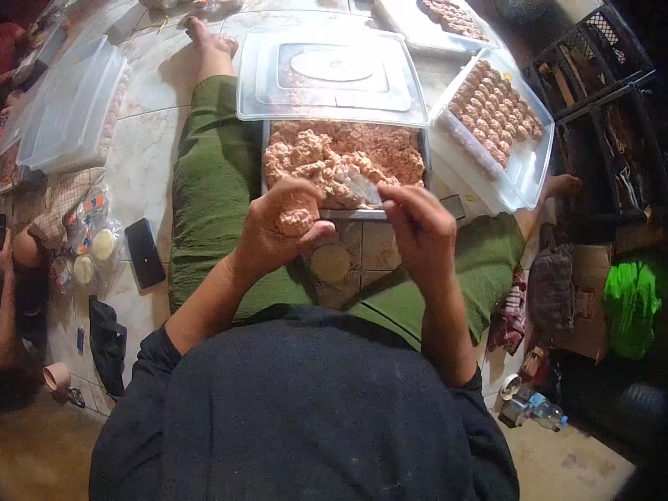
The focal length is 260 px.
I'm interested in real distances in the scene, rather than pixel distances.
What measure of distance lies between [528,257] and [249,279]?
2.529 feet

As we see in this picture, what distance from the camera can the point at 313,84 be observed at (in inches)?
15.69

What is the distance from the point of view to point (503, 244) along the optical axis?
47.9cm

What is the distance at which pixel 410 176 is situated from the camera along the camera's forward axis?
454mm

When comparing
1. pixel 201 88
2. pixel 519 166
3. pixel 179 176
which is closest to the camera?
pixel 179 176

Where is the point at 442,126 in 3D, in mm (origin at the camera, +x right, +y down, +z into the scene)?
(222, -244, 436)

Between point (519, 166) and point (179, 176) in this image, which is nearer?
point (179, 176)

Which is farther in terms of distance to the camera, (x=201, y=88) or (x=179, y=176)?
(x=201, y=88)

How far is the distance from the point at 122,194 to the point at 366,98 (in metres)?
0.596

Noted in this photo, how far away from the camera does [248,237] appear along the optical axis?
0.249 m

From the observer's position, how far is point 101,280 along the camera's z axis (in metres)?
0.444

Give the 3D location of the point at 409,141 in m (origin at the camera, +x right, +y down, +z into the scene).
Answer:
(0.151, -0.209, 0.452)

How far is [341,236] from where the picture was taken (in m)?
0.529

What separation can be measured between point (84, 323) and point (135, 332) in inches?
7.35

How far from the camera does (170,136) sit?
484 mm

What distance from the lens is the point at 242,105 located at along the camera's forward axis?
1.196 ft

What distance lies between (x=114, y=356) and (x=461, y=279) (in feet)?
2.685

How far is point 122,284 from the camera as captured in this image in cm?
46.6

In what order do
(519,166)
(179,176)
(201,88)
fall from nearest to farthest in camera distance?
(179,176), (201,88), (519,166)

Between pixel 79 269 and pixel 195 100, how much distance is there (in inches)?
19.79

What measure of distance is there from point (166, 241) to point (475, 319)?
669 millimetres

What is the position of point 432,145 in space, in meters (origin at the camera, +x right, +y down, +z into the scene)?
(0.222, -0.231, 0.507)
